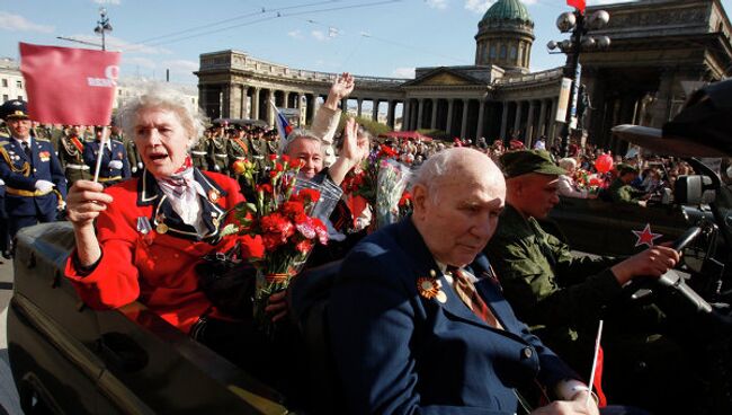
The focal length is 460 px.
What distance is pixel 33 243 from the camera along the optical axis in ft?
8.46

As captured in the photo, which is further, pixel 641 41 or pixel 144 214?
pixel 641 41

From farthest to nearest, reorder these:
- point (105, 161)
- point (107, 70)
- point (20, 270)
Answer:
point (105, 161)
point (20, 270)
point (107, 70)

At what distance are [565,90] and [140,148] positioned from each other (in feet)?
38.4

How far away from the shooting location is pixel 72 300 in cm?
219

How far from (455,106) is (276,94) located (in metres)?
30.4

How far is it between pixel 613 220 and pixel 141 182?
7250 mm

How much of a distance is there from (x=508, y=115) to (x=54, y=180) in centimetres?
6822

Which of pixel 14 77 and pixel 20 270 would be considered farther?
pixel 14 77

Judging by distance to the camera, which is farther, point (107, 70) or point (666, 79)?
point (666, 79)

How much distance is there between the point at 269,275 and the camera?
2043 mm

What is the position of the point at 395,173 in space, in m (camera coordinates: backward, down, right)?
(-2.79, -0.21, 0.18)

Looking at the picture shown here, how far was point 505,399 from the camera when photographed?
1.68 meters

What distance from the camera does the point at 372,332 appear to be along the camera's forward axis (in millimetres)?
1404

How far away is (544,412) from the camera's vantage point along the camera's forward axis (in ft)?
4.85

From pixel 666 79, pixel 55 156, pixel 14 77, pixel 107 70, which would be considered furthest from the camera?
pixel 14 77

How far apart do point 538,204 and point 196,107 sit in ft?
7.19

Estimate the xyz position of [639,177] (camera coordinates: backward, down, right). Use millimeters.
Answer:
(-14133, -917, 8392)

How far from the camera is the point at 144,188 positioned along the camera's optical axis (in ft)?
8.12

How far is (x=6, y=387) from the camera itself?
3416 mm

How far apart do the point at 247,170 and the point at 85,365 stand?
115 cm

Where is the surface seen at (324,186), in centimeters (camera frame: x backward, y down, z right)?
(-248, -11, -22)

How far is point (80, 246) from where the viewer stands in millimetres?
1890
